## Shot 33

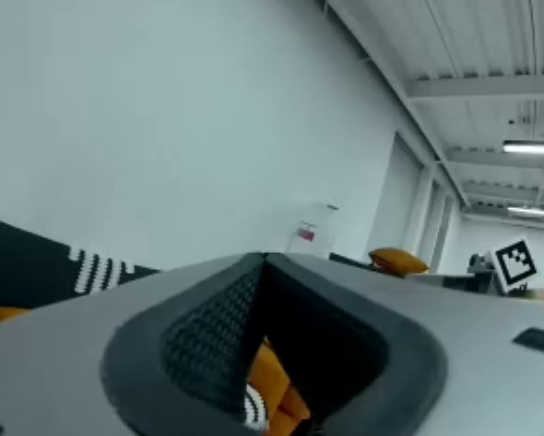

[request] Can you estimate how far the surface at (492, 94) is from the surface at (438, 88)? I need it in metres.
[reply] 0.46
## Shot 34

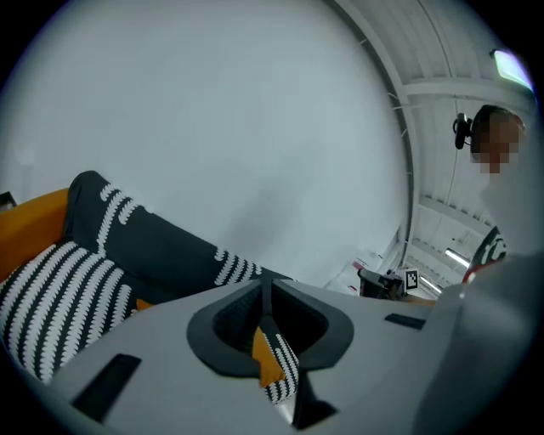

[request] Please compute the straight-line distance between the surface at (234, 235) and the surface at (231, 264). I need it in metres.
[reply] 0.15
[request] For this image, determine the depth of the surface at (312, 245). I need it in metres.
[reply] 0.86
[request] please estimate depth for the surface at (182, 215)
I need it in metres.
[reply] 0.46
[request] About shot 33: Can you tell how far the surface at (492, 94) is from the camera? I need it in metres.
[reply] 1.74
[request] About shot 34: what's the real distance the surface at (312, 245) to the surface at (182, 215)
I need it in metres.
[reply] 0.79
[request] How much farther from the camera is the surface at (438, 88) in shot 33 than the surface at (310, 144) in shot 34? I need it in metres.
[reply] 1.46
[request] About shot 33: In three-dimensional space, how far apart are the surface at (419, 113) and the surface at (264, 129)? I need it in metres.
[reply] 1.81
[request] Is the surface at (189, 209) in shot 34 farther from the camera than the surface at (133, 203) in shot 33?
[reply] no
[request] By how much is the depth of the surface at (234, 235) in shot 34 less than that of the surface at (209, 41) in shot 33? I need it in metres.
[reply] 0.53
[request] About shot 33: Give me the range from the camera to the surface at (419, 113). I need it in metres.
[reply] 2.42
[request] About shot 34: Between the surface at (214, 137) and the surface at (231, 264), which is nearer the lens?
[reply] surface at (214, 137)
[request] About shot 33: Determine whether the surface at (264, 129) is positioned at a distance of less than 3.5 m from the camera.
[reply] yes
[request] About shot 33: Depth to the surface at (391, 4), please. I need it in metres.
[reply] 1.45
